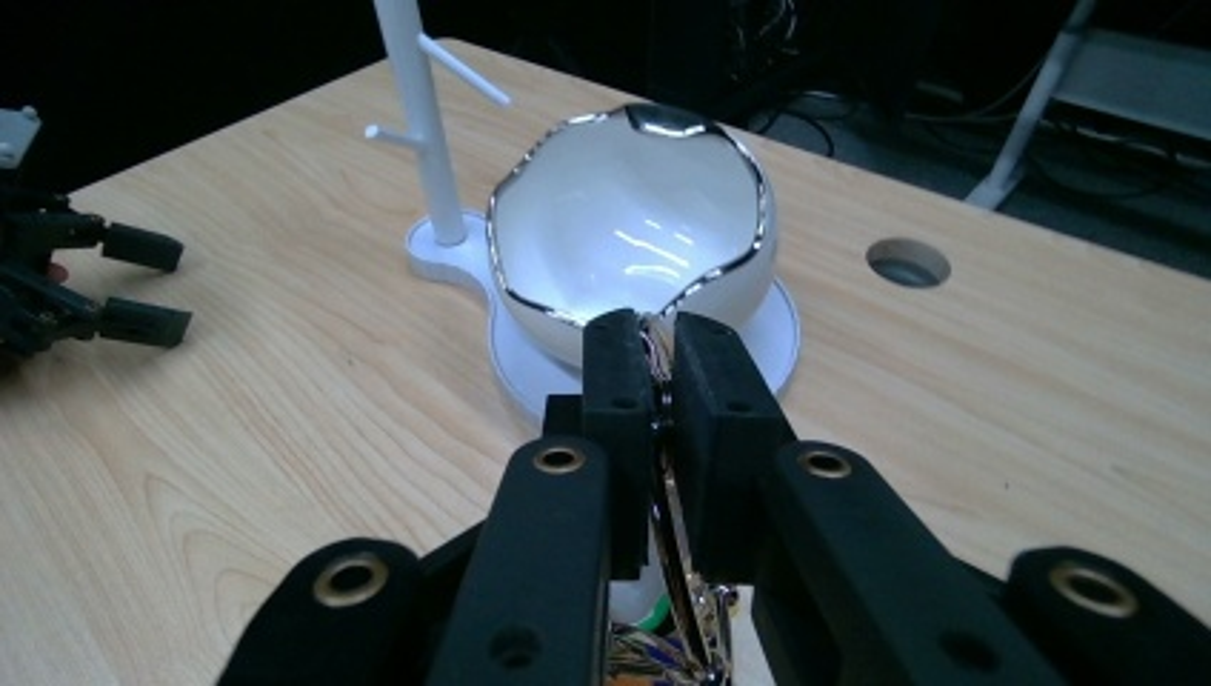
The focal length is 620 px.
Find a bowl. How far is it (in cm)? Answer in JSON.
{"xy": [632, 224], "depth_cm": 34.6}
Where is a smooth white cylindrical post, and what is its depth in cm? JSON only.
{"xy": [401, 50], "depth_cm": 31.0}
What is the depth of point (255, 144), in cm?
52.9
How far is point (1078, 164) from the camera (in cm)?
157.4
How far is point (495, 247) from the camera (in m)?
0.289
